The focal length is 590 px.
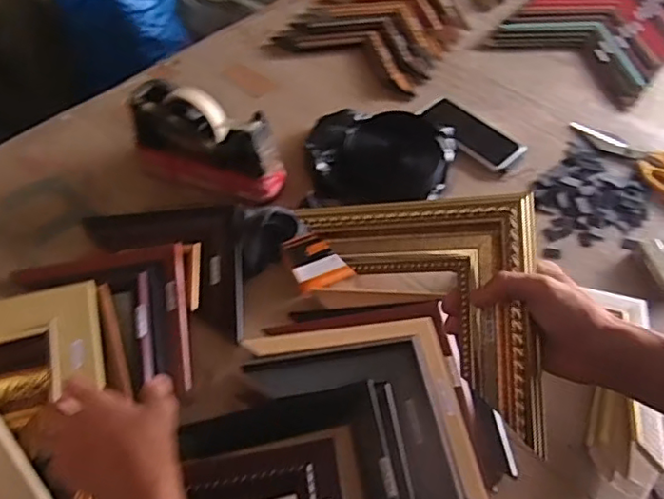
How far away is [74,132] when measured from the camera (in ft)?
2.877

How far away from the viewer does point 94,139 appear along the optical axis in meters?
0.871

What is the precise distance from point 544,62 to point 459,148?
33.0 cm

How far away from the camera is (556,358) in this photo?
0.435 meters

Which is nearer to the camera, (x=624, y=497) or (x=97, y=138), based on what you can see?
(x=624, y=497)

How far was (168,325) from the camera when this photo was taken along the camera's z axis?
2.188 feet

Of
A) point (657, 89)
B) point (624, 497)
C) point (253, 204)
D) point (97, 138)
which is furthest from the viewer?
point (657, 89)

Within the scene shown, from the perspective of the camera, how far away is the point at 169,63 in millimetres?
991

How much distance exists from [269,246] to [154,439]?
34.4 cm

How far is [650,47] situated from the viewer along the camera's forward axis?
3.665 ft

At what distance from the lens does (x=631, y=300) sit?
2.254 feet

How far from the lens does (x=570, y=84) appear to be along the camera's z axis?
102.1cm

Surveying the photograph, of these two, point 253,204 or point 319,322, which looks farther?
point 253,204

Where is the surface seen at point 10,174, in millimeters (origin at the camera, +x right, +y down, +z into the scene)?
(-449, -104, 823)

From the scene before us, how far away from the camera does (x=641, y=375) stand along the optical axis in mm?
409

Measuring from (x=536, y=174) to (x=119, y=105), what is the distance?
635 mm

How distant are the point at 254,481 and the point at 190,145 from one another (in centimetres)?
43.6

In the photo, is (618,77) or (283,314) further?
(618,77)

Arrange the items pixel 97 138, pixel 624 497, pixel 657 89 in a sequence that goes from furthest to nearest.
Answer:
pixel 657 89
pixel 97 138
pixel 624 497

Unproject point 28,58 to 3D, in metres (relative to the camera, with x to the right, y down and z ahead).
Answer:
(-0.681, -0.428, 1.319)

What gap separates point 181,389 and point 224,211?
23.3cm

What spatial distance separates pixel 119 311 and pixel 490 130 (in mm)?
611

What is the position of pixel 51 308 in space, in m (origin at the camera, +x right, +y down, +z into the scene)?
(-0.293, 0.061, 0.616)
